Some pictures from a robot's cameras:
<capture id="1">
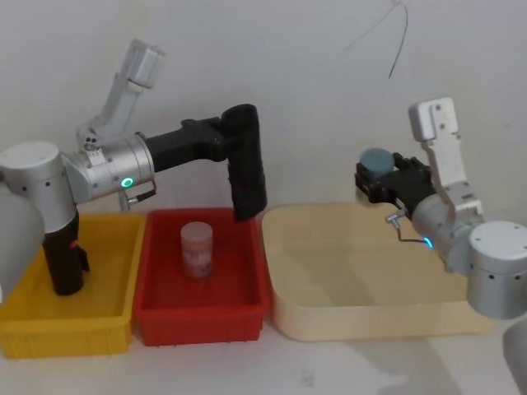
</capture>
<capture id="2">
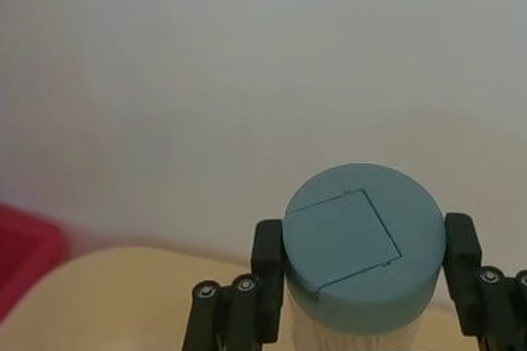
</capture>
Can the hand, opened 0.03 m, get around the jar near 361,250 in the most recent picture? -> no
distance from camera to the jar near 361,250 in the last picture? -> 0.167 m
